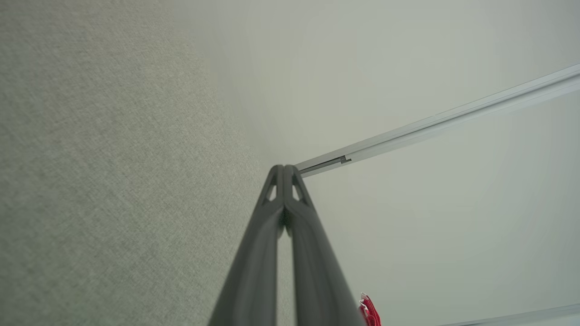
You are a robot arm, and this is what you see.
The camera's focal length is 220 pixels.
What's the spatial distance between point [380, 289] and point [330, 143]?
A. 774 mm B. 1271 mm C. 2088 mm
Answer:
A.
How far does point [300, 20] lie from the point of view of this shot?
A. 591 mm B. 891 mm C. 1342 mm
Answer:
A.
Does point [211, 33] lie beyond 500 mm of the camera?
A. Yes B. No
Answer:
A.
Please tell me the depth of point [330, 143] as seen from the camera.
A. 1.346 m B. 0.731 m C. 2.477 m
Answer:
B.
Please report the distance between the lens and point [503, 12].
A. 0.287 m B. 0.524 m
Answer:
B.
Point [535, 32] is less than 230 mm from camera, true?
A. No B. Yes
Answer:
A.
